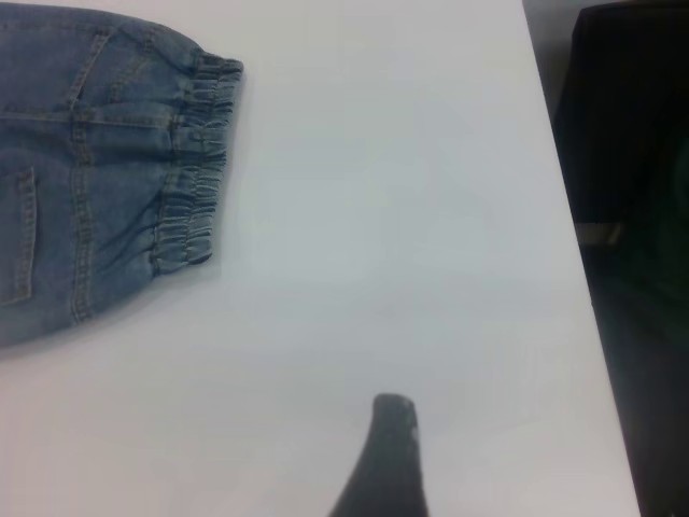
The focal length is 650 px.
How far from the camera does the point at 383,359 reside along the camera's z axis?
0.436m

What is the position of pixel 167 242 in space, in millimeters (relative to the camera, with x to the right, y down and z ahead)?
(-119, -15, 456)

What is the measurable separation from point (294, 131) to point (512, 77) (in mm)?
205

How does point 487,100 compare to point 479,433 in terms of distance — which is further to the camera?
point 487,100

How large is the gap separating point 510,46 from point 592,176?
331mm

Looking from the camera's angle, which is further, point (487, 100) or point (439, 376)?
point (487, 100)

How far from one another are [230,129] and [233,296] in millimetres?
163

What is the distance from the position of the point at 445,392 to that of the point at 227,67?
0.341m

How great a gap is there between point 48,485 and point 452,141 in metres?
0.386

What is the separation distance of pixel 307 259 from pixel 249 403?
0.116 m

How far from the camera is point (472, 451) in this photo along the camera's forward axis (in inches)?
15.87

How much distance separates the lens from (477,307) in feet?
1.505

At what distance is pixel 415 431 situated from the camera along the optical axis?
409 millimetres

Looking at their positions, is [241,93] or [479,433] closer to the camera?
[479,433]

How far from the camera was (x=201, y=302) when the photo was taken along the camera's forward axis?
0.460 metres

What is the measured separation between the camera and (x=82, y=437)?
1.335 feet

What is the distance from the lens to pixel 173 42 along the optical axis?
1.901ft

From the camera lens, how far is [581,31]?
0.771 metres

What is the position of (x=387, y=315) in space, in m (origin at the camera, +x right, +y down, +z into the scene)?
(0.034, 0.035, 0.454)

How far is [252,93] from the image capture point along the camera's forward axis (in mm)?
576

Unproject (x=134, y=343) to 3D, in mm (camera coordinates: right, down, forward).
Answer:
(-138, 53, 442)
